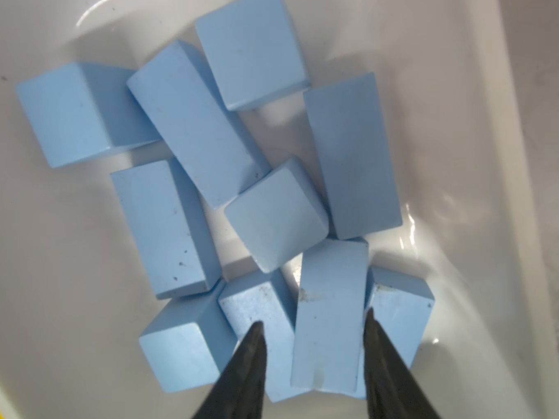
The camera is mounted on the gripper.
The along-axis distance from the fingertips to the white tray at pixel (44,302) works out to 0.3 in.
Seen from the wrist camera, the white tray is offset from the fingertips by 3.9 in left.
